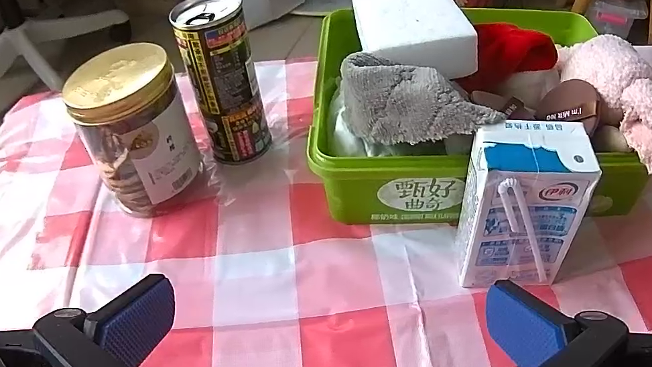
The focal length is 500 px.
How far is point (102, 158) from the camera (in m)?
0.33
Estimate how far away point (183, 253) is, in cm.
33.9
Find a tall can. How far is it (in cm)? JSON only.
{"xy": [221, 79], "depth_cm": 34.6}
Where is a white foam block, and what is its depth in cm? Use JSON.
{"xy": [415, 25], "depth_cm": 30.2}
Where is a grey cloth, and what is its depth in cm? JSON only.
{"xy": [402, 106], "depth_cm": 26.6}
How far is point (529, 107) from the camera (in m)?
0.32
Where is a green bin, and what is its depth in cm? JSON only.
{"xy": [348, 180], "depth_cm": 31.1}
